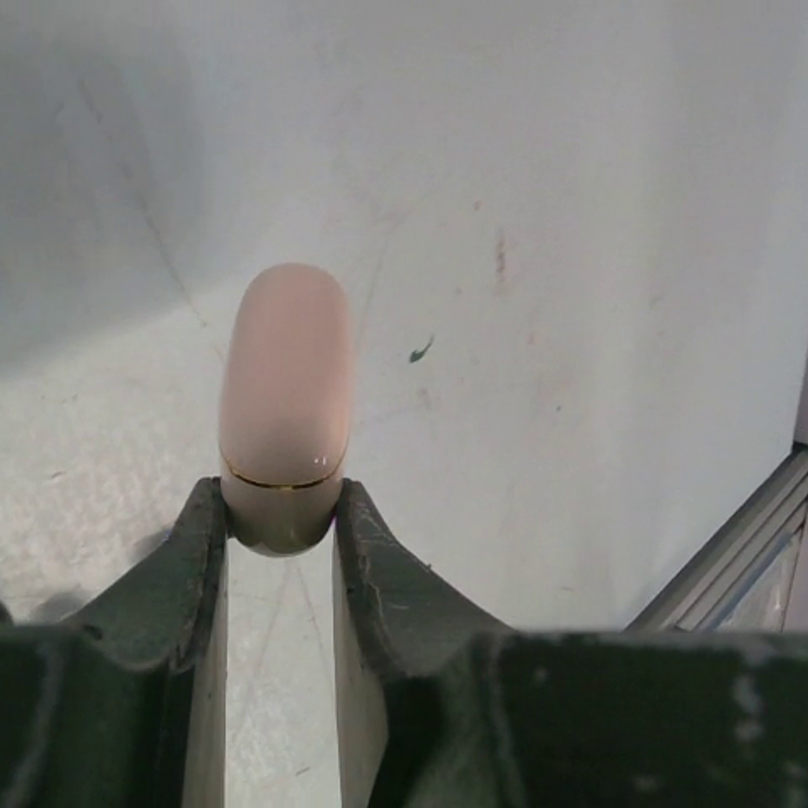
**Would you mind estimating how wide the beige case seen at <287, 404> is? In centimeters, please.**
Around 2.2 centimeters.

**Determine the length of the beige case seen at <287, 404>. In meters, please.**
Around 0.054 meters.

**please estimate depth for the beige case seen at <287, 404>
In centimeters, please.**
Around 11.5 centimeters.

